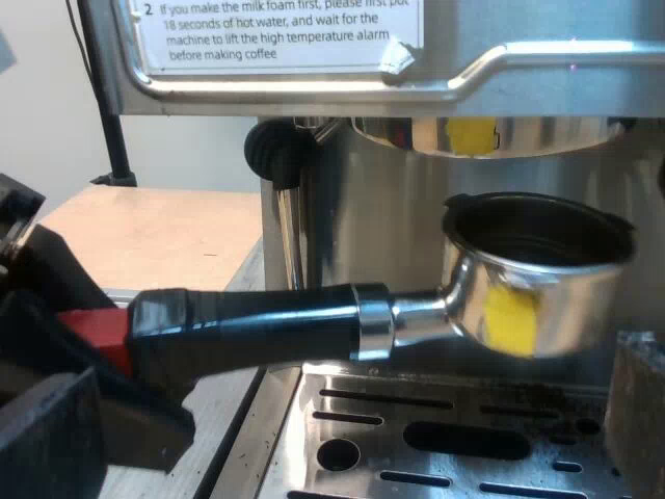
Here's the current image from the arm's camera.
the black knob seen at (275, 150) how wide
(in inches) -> approximately 1.1 in
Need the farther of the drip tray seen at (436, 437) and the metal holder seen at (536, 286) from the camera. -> the drip tray
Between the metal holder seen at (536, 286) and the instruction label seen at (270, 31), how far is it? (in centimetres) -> approximately 10.4 cm
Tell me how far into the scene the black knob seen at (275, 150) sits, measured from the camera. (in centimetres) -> approximately 27.5 cm
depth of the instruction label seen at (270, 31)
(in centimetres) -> approximately 14.9 cm
